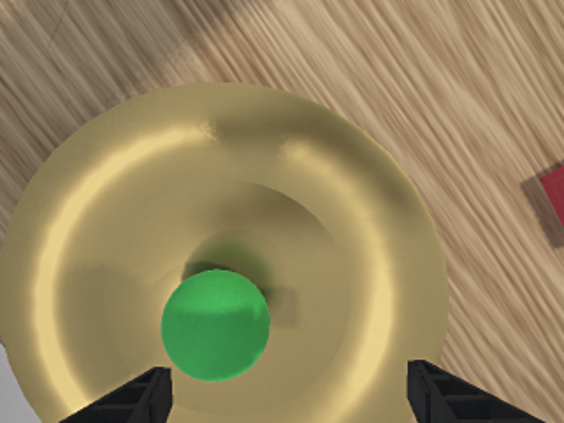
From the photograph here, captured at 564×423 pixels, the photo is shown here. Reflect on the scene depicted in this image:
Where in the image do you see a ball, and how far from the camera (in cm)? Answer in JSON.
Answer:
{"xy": [215, 325], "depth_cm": 23.8}

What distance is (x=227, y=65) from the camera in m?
0.268

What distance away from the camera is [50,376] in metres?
0.290

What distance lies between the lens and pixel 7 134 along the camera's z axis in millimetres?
277

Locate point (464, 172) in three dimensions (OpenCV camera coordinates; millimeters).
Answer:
(99, -21, 278)

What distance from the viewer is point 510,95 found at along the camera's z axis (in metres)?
0.269

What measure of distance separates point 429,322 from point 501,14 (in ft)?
0.539

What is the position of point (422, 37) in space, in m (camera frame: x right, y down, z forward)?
(0.073, -0.090, 0.264)

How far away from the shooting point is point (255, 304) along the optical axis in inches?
9.88

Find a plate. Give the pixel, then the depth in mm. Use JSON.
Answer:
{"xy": [252, 218], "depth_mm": 281}

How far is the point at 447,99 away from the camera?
27.0 centimetres

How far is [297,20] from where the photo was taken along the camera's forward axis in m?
0.263

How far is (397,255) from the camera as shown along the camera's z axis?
0.902 ft
